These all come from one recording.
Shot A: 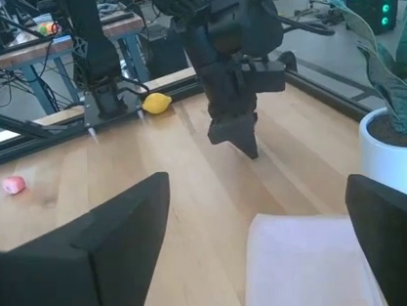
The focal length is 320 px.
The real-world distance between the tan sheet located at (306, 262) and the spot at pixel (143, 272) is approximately 25cm.
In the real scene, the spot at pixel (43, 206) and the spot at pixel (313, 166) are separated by 41cm, point to point.
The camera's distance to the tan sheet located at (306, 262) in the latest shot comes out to 30cm.
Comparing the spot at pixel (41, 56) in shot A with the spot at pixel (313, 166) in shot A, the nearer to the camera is the spot at pixel (313, 166) in shot A.
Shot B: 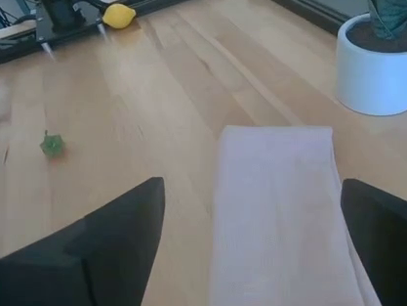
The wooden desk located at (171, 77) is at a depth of 46cm.
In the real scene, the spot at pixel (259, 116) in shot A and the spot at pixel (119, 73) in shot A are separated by 31cm, point to point.
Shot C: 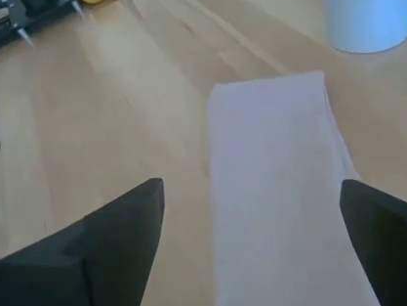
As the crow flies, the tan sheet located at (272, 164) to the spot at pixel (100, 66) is 31cm.
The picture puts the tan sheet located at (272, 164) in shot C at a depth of 26cm.
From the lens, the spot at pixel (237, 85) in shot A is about 41cm away.
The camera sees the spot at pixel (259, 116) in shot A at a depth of 58cm.
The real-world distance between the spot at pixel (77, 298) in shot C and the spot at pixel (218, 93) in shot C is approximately 27cm.
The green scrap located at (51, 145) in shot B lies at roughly 40cm from the camera.
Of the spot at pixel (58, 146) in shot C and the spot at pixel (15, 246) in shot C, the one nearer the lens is the spot at pixel (15, 246) in shot C.
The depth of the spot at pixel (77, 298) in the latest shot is 6cm.
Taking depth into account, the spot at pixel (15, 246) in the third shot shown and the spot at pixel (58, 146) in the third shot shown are 12cm apart.
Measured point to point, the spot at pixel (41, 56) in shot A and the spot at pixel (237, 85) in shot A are 177cm apart.
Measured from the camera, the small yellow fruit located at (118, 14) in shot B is 61cm away.
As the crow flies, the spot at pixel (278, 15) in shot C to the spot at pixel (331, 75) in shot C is 14cm.
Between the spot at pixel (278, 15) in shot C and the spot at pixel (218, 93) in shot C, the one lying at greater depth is the spot at pixel (278, 15) in shot C.
